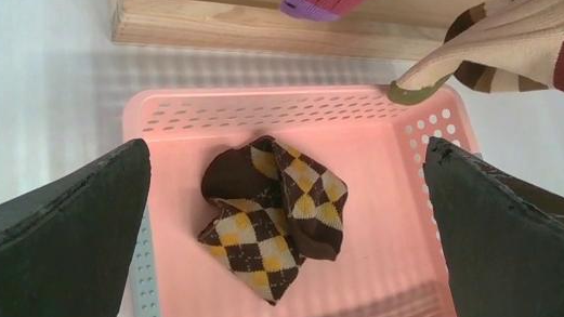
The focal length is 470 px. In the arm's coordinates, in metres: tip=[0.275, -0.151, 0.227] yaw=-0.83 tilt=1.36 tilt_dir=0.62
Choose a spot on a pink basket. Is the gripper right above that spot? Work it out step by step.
Pink basket: pixel (367, 301)
Going straight down, the gripper lands at: (136, 238)
Error right in the picture ≈ 0.196 m
Error up in the picture ≈ -0.039 m
Picture right, in the arm's axes = (cos(yaw), sin(yaw)) = (cos(-0.83), sin(-0.83)) = (0.675, -0.738)
Picture up, in the arm's axes = (-sin(yaw), cos(yaw)) = (0.738, 0.675)
Move = error right × picture right + error up × picture up = 0.196 × (0.675, -0.738) + (-0.039) × (0.738, 0.675) = (0.104, -0.171) m
New position = tip + move = (0.275, -0.151) + (0.104, -0.171) = (0.379, -0.322) m
Length of the move = √(0.104² + (-0.171)²) = 0.200 m
Lined up (within 0.02 m)? 0.200 ≥ 0.02, so no
